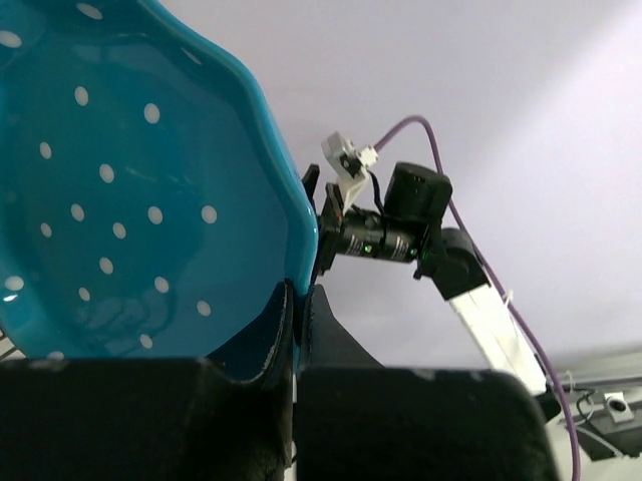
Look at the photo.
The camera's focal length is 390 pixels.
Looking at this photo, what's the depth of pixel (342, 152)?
16.2 in.
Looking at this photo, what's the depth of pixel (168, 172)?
6.7 in.
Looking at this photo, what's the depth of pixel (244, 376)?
2.7 in.
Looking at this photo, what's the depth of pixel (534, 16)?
23.7 in.
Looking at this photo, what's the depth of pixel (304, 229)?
5.4 in.
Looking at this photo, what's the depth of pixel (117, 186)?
7.1 in.
